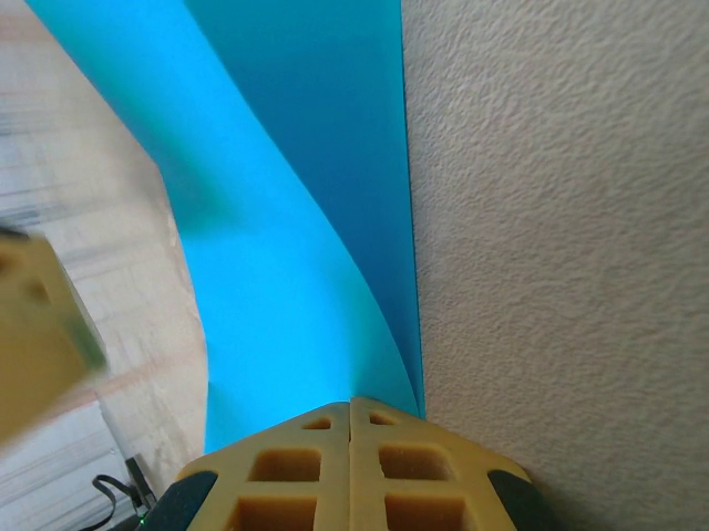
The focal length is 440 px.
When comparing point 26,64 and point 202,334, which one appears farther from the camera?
point 26,64

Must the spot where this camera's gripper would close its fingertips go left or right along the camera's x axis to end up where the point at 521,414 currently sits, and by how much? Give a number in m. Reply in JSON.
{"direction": "right", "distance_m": 0.023}

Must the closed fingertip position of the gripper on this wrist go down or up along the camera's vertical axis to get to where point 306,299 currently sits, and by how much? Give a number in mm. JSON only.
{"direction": "up", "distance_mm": 26}

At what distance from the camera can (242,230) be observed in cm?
10.5

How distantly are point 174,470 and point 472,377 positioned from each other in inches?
12.66

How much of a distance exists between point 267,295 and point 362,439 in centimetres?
4.7

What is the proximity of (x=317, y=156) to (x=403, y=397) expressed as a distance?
1.79 inches

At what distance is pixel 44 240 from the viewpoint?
0.347 feet

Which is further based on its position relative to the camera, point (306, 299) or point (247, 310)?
point (247, 310)

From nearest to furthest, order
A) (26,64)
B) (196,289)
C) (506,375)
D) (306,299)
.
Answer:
(506,375) → (306,299) → (196,289) → (26,64)

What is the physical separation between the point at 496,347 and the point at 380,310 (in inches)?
0.83

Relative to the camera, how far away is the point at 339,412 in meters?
0.084

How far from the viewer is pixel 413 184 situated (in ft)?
0.208

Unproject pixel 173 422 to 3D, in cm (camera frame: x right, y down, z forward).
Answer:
(-10.7, 9.5, 25.9)

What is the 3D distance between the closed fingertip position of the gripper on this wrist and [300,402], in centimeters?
2.3

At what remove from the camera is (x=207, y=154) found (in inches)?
3.98

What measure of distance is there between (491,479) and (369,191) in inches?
1.79

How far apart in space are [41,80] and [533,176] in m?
0.308

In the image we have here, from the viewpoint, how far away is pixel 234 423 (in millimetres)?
158

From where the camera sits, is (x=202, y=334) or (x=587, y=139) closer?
(x=587, y=139)

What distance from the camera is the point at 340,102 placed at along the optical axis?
0.065 meters

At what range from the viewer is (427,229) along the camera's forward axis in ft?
0.210

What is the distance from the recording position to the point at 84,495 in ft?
2.380

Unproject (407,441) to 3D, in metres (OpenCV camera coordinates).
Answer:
(0.009, 0.030, 0.072)

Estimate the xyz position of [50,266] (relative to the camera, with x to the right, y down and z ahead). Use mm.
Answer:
(-68, 1, 98)

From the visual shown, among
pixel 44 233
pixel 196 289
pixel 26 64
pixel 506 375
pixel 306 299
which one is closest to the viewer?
pixel 506 375

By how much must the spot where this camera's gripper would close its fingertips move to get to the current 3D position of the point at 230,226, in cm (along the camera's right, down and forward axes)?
(-3.1, -4.3, 1.6)
